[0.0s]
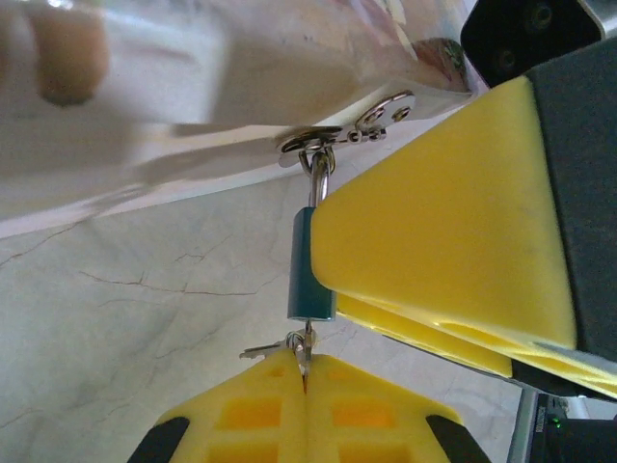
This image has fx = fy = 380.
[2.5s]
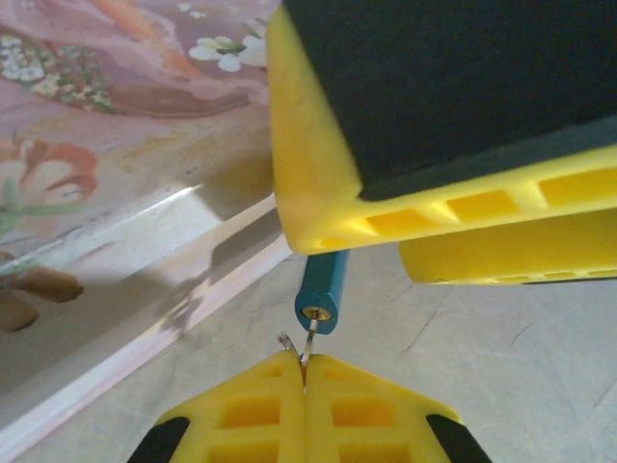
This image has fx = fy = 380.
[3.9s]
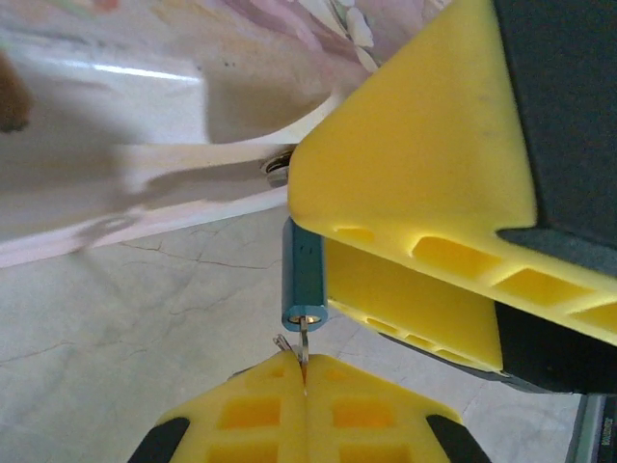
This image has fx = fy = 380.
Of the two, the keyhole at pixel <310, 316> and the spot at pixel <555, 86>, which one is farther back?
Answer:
the keyhole at pixel <310, 316>
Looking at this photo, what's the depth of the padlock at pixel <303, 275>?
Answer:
about 9.0 cm
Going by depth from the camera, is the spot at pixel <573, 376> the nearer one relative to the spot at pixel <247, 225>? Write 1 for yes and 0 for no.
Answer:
1
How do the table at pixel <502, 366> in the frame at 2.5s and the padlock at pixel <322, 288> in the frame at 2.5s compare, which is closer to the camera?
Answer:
the padlock
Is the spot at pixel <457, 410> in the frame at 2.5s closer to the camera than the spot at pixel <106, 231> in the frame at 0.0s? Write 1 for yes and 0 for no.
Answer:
0
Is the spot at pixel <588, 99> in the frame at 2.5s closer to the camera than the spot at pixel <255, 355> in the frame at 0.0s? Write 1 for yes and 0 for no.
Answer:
1
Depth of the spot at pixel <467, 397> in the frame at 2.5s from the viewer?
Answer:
about 14.3 cm
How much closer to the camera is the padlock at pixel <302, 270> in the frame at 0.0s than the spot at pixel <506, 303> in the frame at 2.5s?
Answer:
7.8 cm
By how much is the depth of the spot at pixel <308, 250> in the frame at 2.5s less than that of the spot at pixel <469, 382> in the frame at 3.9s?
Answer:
15.9 cm
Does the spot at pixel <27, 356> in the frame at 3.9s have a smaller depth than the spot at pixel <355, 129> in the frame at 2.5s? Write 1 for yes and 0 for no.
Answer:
0
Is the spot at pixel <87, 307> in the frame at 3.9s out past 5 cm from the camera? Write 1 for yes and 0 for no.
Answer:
1
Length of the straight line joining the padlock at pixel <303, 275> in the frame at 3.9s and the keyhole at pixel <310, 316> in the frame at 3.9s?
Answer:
about 1.1 cm
